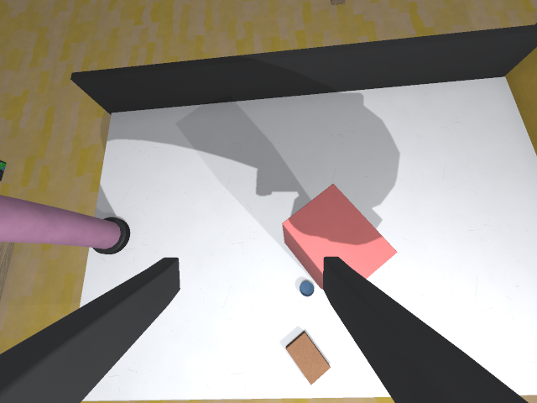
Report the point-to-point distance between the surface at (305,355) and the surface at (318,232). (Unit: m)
0.30

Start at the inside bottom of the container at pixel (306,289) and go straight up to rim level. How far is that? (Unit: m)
0.01

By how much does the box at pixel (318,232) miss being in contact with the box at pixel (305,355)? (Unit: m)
0.09

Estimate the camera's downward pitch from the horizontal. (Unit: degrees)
73

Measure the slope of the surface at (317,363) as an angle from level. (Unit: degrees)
0

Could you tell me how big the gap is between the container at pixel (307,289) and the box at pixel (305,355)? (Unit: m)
0.07

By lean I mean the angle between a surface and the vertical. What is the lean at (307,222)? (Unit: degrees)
90

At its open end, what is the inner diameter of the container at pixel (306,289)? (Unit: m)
0.03

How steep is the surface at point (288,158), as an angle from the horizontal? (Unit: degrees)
0

